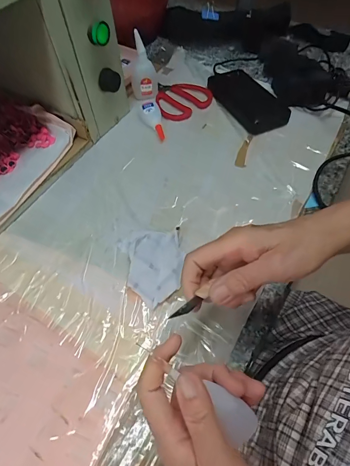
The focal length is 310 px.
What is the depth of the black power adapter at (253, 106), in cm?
52.2
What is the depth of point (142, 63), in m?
0.50
